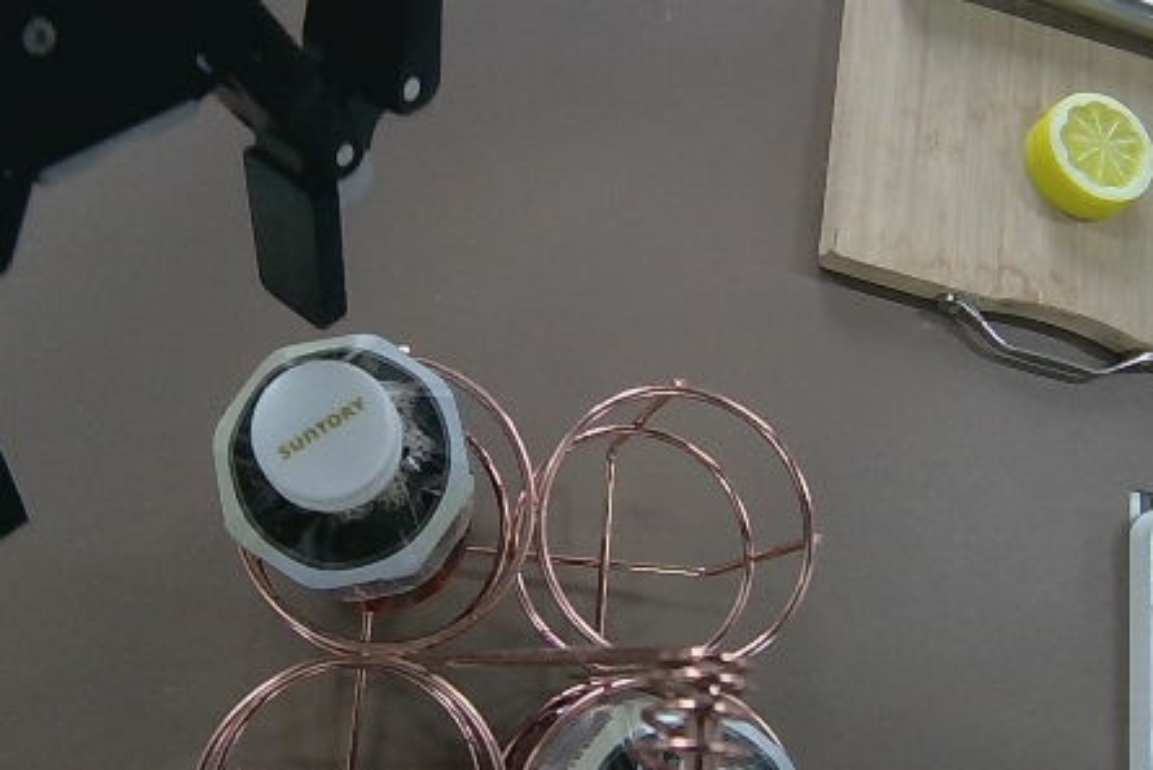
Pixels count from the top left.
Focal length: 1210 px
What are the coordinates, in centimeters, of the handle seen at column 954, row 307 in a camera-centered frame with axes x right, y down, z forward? [18.3, -3.4, 56.1]
